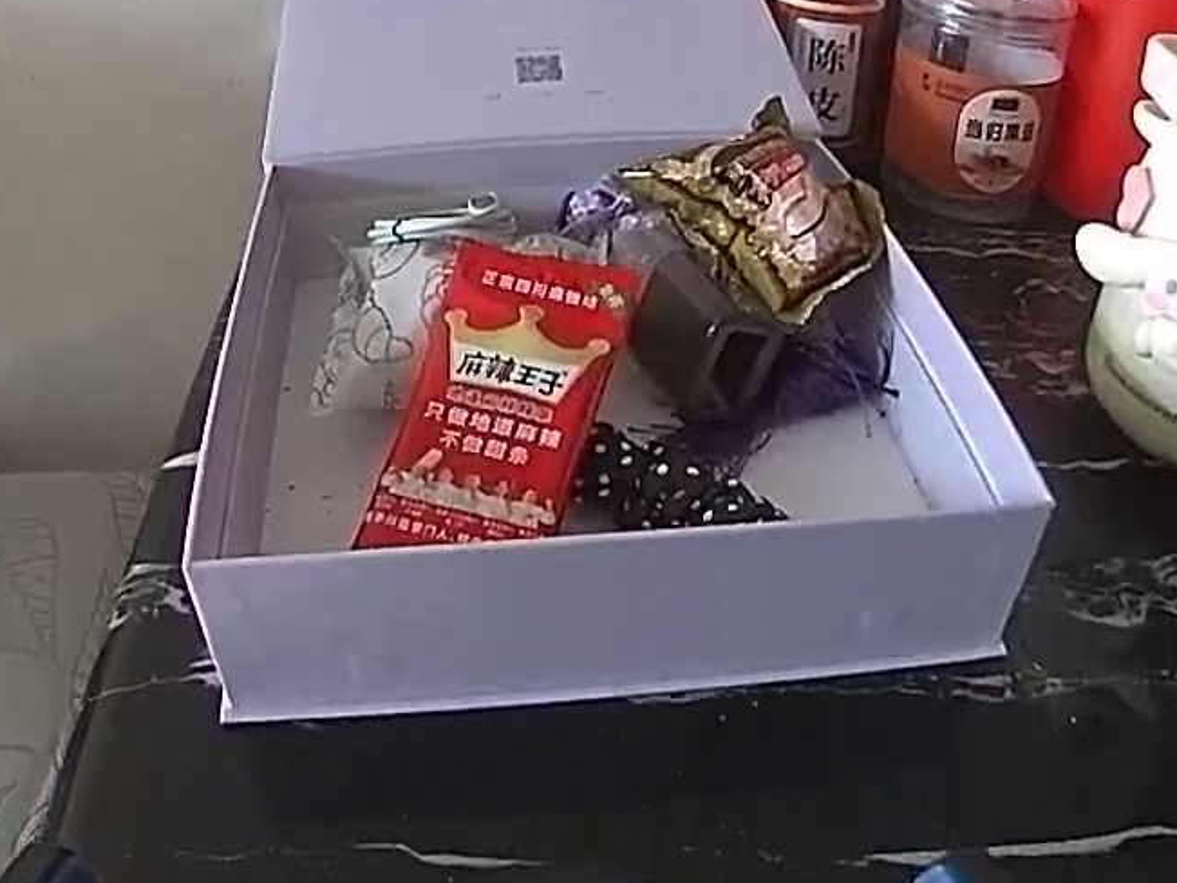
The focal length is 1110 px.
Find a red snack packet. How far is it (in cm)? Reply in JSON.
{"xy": [521, 342], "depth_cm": 33.7}
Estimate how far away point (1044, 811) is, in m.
0.27
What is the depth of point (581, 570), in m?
0.27
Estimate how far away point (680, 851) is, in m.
0.27
